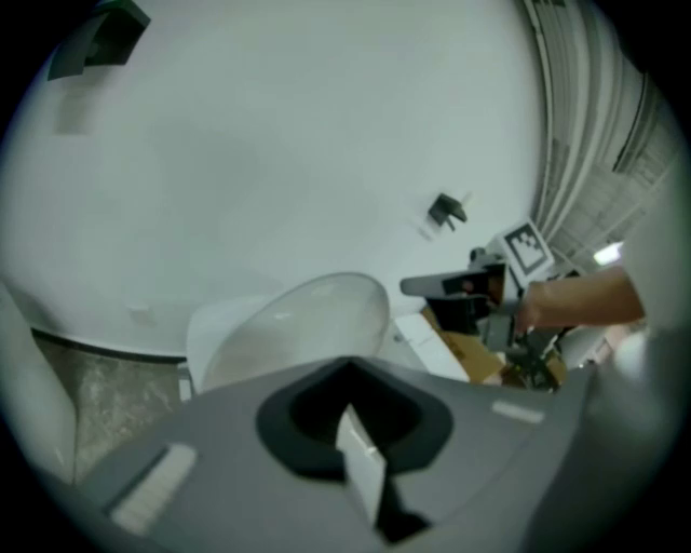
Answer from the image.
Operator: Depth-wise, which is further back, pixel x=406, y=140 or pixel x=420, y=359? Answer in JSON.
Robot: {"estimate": "pixel x=420, y=359"}
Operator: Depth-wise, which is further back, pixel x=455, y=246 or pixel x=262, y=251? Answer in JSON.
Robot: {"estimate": "pixel x=455, y=246"}
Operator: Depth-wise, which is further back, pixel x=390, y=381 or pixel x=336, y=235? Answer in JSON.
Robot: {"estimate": "pixel x=336, y=235"}
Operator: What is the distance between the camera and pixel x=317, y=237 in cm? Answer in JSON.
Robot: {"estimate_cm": 46.4}
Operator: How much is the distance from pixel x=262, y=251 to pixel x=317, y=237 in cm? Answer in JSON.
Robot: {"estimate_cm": 16.0}
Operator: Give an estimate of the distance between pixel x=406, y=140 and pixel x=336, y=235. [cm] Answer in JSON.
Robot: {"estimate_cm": 35.3}
